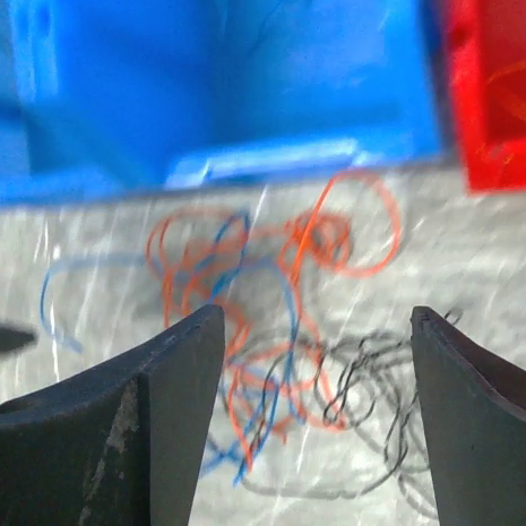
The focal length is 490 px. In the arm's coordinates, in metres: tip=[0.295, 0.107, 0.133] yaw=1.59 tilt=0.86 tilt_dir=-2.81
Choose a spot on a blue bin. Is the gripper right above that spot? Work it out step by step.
Blue bin: at (43, 93)
Going straight down, the gripper lands at: (404, 270)
Offset right in the picture ≈ -0.121 m
Offset up in the picture ≈ 0.079 m
Picture right, in the arm's axes = (cos(yaw), sin(yaw)) = (cos(1.59), sin(1.59)) = (-0.019, 1.000)
Picture up, in the arm's axes = (-sin(yaw), cos(yaw)) = (-1.000, -0.019)
Move = offset right * picture right + offset up * picture up = -0.121 * (-0.019, 1.000) + 0.079 * (-1.000, -0.019) = (-0.077, -0.123) m
Target = tip + move = (0.295, 0.107) + (-0.077, -0.123) = (0.218, -0.016) m
Length of the move = sqrt((-0.077)^2 + (-0.123)^2) = 0.145 m
Lined up (within 0.02 m)? 0.145 >= 0.02, so no
